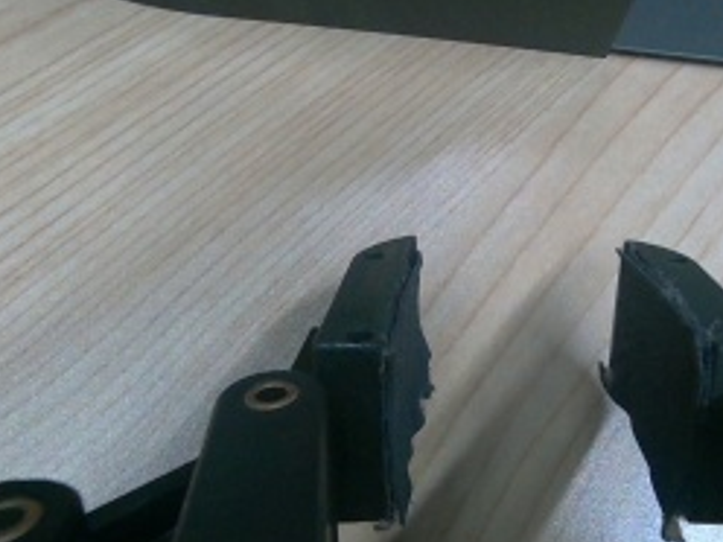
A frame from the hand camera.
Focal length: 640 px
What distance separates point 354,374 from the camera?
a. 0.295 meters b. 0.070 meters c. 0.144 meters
b.
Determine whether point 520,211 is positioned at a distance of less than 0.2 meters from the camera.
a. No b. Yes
b.
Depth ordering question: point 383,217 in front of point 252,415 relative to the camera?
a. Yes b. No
b.
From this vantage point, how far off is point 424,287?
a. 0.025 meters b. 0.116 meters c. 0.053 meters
b.
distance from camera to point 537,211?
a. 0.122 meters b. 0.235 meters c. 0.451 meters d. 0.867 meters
a.
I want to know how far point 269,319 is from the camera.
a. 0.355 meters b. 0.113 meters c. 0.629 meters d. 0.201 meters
b.
